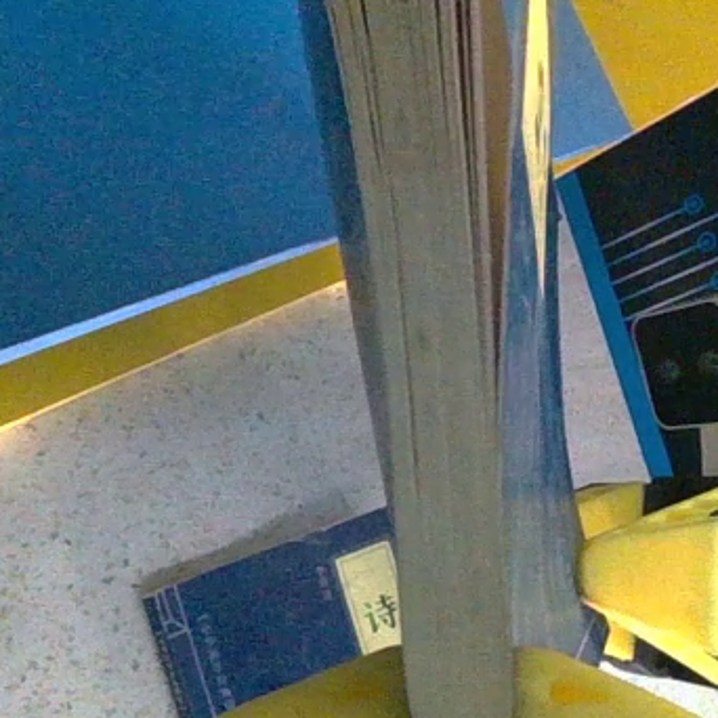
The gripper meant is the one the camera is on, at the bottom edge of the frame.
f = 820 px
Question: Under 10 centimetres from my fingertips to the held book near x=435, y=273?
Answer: yep

